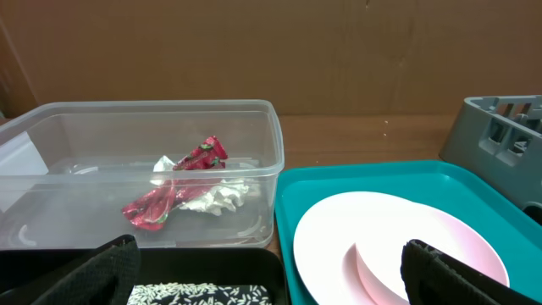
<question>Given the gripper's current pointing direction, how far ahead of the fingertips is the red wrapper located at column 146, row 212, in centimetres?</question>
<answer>Roughly 14.5 cm.</answer>
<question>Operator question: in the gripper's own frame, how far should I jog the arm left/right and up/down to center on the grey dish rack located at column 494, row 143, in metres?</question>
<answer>Move the gripper 0.314 m to the right and 0.085 m down.</answer>
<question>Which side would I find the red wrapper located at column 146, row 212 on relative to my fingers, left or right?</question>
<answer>The answer is left.</answer>
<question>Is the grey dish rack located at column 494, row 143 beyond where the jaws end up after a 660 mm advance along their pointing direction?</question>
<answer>No</answer>
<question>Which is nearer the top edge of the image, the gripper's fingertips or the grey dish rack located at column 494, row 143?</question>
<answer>The grey dish rack located at column 494, row 143 is closer to the top edge than the gripper's fingertips.</answer>
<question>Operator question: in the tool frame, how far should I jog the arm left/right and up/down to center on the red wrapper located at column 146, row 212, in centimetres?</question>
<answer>To line the gripper up with the red wrapper located at column 146, row 212 in its own frame, it should move 12.3 cm to the left and 9.8 cm down.</answer>
